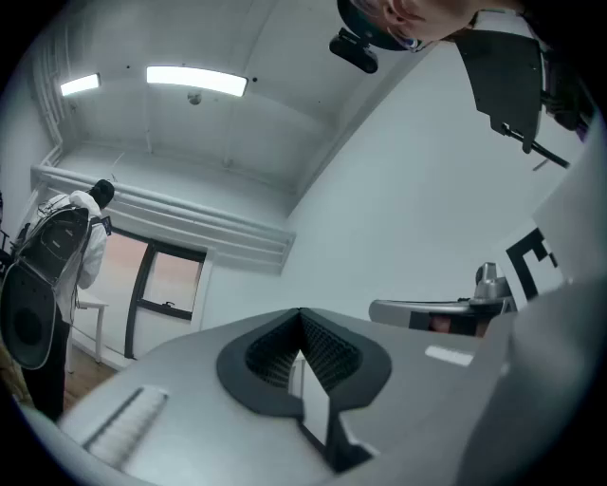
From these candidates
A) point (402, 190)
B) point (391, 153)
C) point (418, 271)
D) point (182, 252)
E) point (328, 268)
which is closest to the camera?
point (418, 271)

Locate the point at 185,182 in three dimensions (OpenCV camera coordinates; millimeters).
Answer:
(-1743, -888, 1686)

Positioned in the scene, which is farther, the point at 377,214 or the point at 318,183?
the point at 318,183

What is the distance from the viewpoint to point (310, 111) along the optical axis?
147.9 cm

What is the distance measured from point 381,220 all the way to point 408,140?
21.11 inches

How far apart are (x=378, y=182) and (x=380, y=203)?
15.8 cm

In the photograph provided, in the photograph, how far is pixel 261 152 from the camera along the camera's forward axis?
2.01 metres

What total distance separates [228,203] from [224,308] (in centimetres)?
143.9

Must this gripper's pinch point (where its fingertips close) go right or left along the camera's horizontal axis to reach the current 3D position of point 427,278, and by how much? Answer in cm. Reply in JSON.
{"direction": "right", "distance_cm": 47.5}

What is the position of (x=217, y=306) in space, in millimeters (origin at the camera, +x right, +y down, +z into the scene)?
(-1029, 772, 1501)

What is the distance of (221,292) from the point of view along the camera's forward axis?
1581mm

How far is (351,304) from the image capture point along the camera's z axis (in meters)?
0.79

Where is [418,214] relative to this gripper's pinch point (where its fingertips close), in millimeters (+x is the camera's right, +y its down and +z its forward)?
(516, -182, 429)

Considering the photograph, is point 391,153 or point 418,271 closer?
point 418,271

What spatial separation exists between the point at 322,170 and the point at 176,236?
205.7cm

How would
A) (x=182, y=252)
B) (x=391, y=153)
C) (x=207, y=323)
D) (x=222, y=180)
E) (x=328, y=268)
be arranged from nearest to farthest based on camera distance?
(x=391, y=153) → (x=328, y=268) → (x=207, y=323) → (x=182, y=252) → (x=222, y=180)

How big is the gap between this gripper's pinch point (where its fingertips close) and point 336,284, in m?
0.91

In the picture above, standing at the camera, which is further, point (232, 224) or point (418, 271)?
point (232, 224)

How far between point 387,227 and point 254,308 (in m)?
1.74

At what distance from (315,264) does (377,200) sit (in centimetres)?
74.9

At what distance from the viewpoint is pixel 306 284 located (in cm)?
133.1

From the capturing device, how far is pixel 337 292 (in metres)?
0.93

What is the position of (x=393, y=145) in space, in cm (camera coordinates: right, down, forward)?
(59.1, -63.4, 74.0)

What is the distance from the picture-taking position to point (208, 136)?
1.66 metres

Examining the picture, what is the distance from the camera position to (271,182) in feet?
7.87

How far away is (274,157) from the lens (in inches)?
82.46

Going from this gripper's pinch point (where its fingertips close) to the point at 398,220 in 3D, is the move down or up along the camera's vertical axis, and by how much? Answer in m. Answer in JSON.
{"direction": "up", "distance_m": 0.163}
